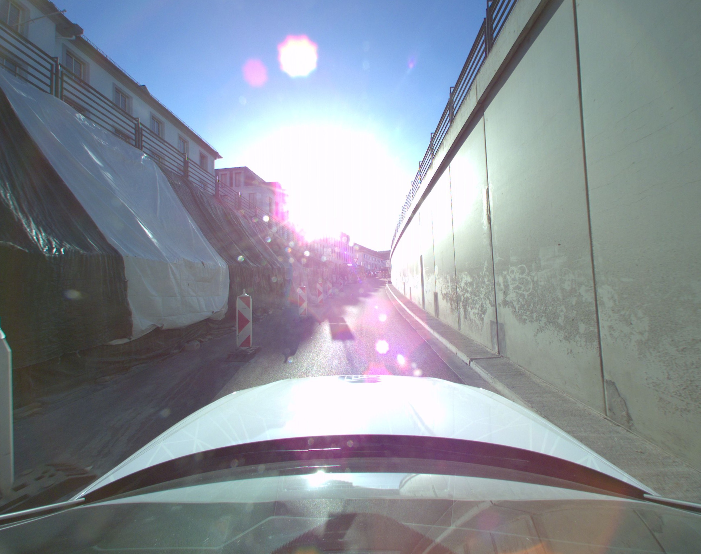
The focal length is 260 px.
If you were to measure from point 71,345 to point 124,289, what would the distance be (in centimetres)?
103

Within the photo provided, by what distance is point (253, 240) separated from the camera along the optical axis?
12.4 m

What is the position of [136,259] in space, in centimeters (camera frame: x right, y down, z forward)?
(-383, -29, 459)

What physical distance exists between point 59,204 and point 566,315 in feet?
23.5

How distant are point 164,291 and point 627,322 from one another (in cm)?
673

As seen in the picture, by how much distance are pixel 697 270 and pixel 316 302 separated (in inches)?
535

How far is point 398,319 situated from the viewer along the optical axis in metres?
8.97

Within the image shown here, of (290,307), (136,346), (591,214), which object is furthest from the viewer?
(290,307)

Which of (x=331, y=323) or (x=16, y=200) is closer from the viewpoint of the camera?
(x=16, y=200)

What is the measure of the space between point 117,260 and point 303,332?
4.15 m

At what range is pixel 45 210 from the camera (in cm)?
373

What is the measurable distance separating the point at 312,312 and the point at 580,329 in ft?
30.3

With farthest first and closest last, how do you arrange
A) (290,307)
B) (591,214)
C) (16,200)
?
(290,307) → (16,200) → (591,214)

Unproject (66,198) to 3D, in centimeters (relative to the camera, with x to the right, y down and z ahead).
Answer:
(-459, -121, 417)

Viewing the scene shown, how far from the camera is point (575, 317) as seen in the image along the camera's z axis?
9.48ft

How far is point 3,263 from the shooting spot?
2.86m

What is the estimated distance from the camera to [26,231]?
3.18m

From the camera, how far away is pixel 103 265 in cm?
395

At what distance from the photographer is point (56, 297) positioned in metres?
3.33

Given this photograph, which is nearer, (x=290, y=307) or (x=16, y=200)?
(x=16, y=200)

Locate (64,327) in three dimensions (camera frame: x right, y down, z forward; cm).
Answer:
(-374, 66, 337)

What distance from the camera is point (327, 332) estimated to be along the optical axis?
23.4ft

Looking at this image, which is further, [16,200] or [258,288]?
[258,288]
